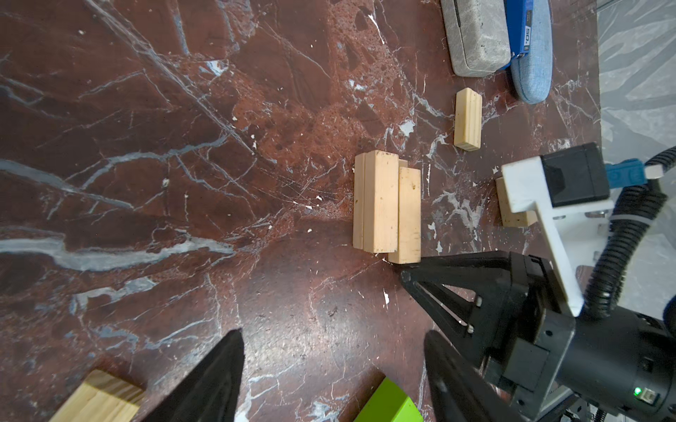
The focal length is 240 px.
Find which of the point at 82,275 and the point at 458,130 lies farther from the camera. point at 458,130
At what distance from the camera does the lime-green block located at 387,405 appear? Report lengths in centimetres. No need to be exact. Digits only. 20
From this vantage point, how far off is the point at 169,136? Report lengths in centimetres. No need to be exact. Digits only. 15
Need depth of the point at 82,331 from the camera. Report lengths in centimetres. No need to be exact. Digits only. 13
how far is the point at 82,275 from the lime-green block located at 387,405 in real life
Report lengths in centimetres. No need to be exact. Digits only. 23
